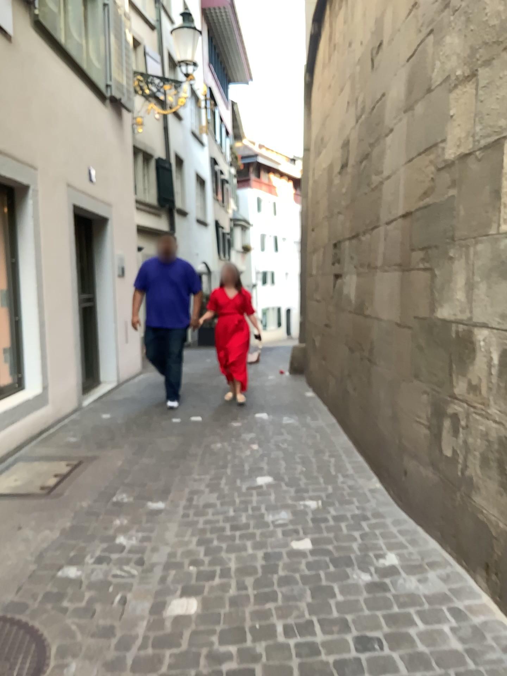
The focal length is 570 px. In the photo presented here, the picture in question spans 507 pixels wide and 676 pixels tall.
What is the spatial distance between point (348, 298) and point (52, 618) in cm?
323

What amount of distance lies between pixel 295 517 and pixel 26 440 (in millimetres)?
2510

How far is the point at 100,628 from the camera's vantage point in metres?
2.11

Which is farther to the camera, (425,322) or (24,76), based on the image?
(24,76)

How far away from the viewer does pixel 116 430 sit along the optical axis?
16.0ft

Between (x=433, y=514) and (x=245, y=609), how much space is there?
102 centimetres

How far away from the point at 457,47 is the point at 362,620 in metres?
2.36

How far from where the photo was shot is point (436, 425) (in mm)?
2664

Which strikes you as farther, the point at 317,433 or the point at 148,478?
the point at 317,433

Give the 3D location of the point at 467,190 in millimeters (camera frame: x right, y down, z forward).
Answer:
(875, -572, 2318)

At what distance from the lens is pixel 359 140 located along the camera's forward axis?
14.6 ft

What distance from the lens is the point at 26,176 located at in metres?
4.55

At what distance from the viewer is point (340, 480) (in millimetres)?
3521

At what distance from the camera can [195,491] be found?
11.3 ft

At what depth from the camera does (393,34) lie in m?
3.49

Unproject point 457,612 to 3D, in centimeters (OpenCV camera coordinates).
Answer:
(74, 103, 207)

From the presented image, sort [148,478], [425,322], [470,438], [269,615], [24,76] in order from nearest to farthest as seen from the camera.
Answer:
1. [269,615]
2. [470,438]
3. [425,322]
4. [148,478]
5. [24,76]

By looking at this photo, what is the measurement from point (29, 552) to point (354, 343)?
2.68m

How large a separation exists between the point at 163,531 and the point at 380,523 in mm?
1095

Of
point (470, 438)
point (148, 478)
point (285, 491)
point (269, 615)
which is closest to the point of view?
point (269, 615)

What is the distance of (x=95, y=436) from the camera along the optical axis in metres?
4.71

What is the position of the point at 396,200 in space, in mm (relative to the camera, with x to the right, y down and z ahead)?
(821, -742, 3254)

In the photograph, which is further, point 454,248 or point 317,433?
point 317,433
